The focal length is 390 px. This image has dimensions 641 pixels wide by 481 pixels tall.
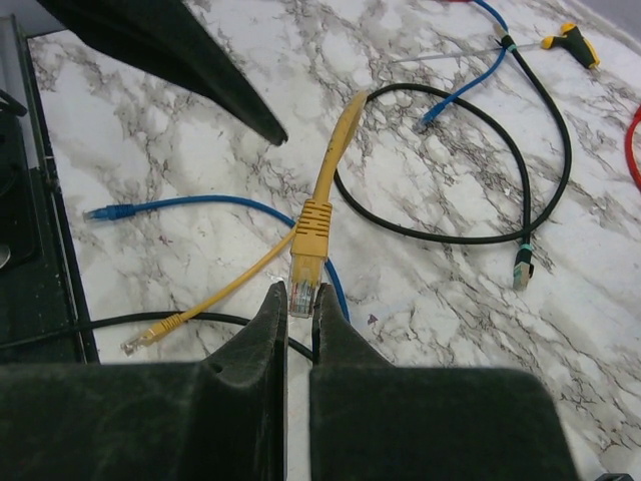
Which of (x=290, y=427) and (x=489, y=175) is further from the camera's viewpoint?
(x=489, y=175)

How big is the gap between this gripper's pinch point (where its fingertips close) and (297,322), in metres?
0.182

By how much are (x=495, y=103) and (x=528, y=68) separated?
6.9cm

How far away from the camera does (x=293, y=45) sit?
0.500 m

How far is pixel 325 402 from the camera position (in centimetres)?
3.9

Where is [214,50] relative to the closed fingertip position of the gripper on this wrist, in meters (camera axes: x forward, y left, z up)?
(-0.046, 0.023, 0.070)

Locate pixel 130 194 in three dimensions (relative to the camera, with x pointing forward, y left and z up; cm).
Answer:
(38.2, 18.9, 4.7)

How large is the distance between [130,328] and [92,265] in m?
0.074

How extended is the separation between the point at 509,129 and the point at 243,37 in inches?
13.74

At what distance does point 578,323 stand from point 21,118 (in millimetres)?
594

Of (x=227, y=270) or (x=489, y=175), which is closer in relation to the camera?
(x=227, y=270)

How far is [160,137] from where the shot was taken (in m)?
0.419

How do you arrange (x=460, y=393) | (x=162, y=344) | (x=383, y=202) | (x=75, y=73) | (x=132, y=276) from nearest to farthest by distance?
1. (x=460, y=393)
2. (x=162, y=344)
3. (x=132, y=276)
4. (x=383, y=202)
5. (x=75, y=73)

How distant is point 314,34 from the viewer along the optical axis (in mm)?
512

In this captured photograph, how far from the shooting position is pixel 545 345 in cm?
31.8

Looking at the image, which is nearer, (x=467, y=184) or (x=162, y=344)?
(x=162, y=344)

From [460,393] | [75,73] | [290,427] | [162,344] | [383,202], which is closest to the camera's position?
[460,393]

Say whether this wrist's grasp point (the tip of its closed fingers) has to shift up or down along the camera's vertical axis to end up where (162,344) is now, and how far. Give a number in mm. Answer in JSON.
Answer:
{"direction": "down", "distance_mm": 61}

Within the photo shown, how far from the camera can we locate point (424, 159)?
1.349ft

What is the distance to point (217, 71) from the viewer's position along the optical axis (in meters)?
0.105

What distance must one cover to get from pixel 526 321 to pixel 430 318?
82 millimetres

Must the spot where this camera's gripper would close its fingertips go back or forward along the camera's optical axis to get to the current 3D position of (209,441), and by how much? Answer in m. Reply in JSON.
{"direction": "back", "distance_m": 0.100}

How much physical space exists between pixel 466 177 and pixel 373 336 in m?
0.196

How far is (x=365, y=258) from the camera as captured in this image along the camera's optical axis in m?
0.354

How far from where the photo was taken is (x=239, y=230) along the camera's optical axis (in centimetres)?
36.5

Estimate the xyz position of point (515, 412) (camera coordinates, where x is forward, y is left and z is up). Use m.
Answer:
(0.030, -0.015, -0.013)

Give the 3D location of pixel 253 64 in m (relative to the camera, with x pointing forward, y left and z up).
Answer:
(0.481, 0.086, 0.220)
